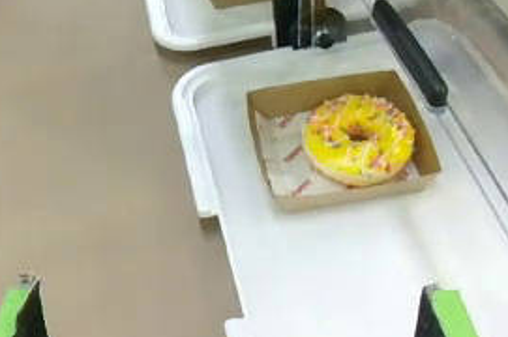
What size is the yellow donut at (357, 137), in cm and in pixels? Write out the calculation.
True size ≈ 9.2 cm
Edge pixels: (304, 141), (413, 141)
Size in pixels = 413 − 304 = 109 px
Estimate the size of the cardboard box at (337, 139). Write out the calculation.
True size ≈ 14.9 cm
Edge pixels: (258, 153), (426, 125)
Size in pixels = √((426 − 258)² + (153 − 125)²) = 170 px
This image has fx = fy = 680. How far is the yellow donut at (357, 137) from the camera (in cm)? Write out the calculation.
Depth = focal length × true size ÷ size in pixels = 680 × 9.2 ÷ 109 = 57.4 cm
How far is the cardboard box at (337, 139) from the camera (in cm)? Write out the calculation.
Depth = focal length × true size ÷ size in pixels = 680 × 14.9 ÷ 170 = 59.6 cm
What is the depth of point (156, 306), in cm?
51.2
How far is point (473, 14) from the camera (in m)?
0.440
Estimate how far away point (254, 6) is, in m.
0.746
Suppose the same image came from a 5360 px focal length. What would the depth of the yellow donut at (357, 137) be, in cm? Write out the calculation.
Depth = focal length × true size ÷ size in pixels = 5360 × 9.2 ÷ 109 = 452.4 cm
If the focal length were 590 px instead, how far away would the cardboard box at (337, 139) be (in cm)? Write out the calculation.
Depth = focal length × true size ÷ size in pixels = 590 × 14.9 ÷ 170 = 51.7 cm
